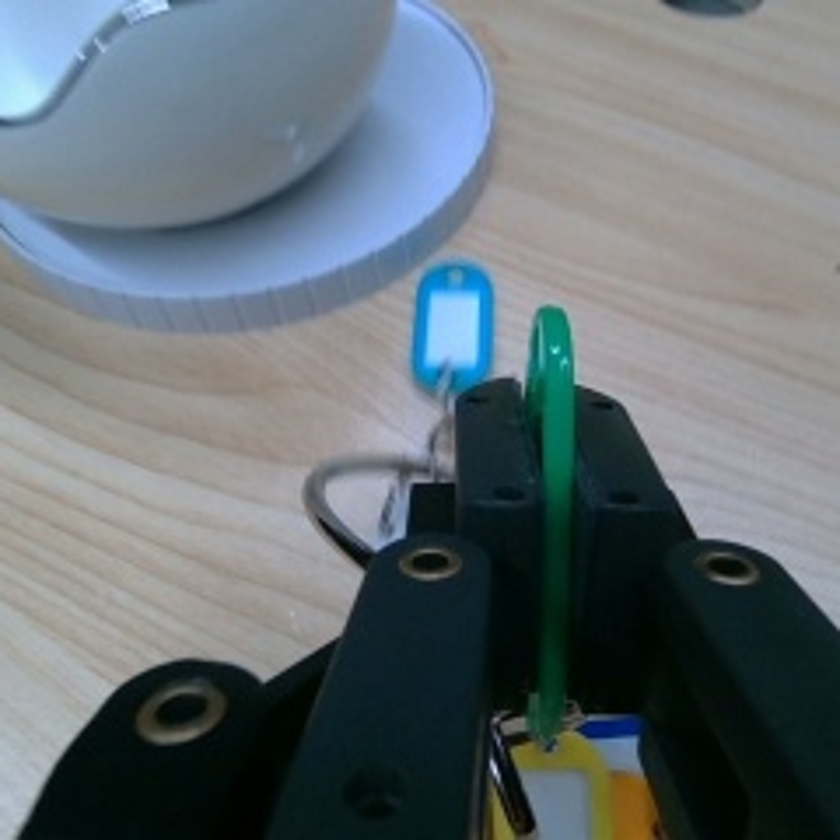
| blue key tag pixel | [453, 330] |
